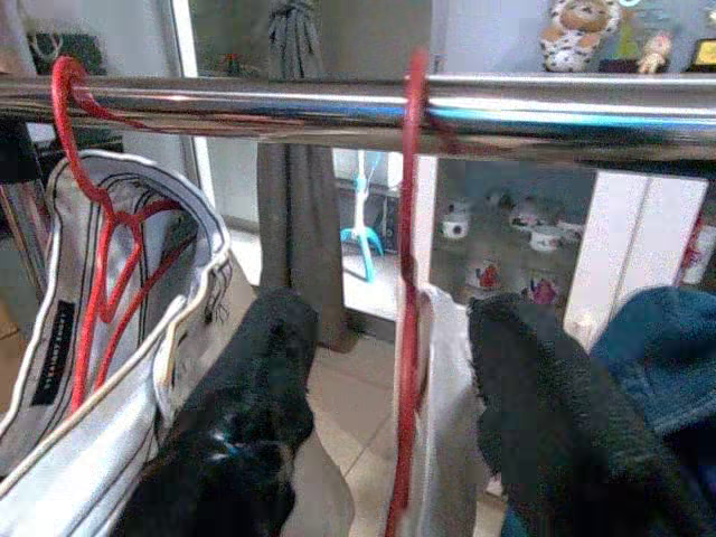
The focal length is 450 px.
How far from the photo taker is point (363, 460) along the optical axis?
1.01 metres

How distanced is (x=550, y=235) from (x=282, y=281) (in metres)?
0.70

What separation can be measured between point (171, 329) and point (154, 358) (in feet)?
0.04

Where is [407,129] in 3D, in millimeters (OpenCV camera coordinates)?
(13, -36, 122)

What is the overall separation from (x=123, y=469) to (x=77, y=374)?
11.7 centimetres

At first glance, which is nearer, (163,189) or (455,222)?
(163,189)

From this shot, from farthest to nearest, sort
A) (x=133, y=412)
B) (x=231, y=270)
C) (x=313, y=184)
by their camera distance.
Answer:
(x=313, y=184), (x=231, y=270), (x=133, y=412)

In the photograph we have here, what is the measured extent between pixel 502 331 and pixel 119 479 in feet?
0.43

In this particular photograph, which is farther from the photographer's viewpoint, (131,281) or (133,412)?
(131,281)

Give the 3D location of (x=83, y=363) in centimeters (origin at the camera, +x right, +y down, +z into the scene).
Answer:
(-14.4, 5.2, 23.7)

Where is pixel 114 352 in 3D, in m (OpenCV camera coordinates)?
(-0.138, 0.051, 0.257)

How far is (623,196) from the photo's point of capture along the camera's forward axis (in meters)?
0.65

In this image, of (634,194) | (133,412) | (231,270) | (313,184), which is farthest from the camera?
(313,184)

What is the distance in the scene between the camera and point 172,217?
0.871 feet

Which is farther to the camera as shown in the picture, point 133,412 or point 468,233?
point 468,233

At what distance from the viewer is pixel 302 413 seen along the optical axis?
0.07m

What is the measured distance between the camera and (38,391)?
23.3cm

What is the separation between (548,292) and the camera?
809 mm

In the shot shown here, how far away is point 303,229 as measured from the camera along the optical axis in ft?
3.66

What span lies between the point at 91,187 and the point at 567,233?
726 millimetres

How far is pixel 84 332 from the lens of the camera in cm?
23.8

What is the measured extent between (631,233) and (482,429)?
0.68 m

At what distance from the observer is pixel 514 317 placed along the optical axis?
80 mm
